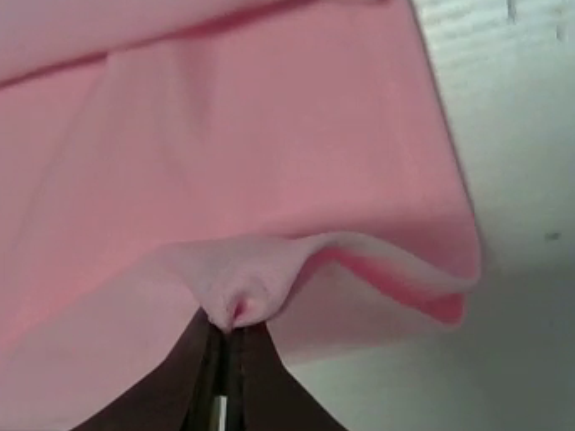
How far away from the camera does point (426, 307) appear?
20.2cm

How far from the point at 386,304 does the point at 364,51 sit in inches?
3.00

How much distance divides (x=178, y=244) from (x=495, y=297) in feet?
0.350

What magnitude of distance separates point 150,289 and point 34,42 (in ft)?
0.326

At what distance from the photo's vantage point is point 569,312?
7.54 inches

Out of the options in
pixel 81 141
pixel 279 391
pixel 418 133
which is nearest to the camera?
pixel 279 391

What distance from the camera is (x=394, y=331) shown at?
0.208 metres

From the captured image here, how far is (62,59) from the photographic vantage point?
0.236 metres

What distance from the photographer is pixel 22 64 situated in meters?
0.241

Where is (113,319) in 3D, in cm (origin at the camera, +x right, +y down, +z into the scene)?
(-6.5, 3.9, 24.2)

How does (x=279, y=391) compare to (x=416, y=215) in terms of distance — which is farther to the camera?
(x=416, y=215)

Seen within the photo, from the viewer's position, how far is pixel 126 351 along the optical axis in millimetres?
241

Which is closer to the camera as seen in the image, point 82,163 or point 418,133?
point 418,133

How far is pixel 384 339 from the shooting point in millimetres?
212

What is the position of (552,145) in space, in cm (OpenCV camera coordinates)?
(7.3, -1.9, 18.5)

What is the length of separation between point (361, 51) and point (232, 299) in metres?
0.096

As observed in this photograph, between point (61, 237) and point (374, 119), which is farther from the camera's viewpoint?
point (61, 237)

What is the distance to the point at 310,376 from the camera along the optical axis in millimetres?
225

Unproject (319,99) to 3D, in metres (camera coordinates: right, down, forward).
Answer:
(0.010, -0.035, 0.205)

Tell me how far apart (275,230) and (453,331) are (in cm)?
6.5

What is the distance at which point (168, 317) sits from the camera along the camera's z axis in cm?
22.4

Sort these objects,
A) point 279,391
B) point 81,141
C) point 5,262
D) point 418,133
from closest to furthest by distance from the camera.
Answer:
1. point 279,391
2. point 418,133
3. point 81,141
4. point 5,262

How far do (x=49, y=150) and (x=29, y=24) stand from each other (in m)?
0.045
